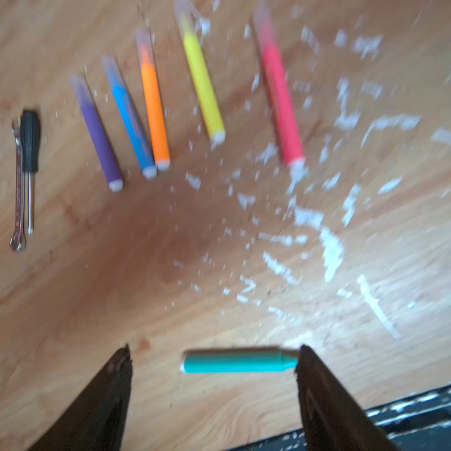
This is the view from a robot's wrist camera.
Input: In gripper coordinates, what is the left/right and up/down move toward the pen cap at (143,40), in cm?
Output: 6 left, 12 up
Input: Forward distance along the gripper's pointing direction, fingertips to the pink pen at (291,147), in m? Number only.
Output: 0.15
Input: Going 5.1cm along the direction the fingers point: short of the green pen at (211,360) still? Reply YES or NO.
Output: YES
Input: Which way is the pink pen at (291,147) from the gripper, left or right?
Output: right
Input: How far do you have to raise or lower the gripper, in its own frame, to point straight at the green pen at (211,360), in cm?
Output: 13 down
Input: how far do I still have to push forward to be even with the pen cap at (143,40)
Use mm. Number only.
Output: 252
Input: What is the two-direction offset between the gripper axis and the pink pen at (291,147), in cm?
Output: 7 right, 4 up
